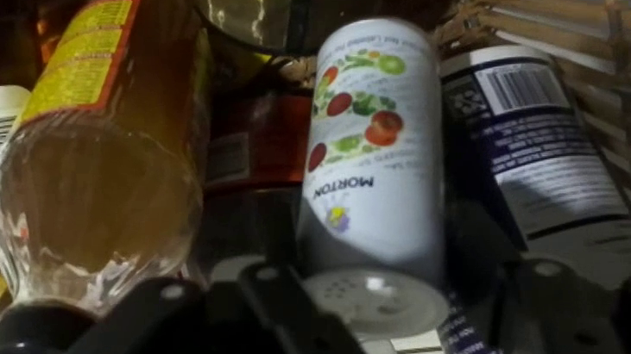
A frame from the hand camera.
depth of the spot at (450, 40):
32 cm
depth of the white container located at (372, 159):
17 cm
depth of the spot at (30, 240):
18 cm
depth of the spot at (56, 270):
17 cm
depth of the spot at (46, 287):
17 cm
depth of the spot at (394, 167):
17 cm
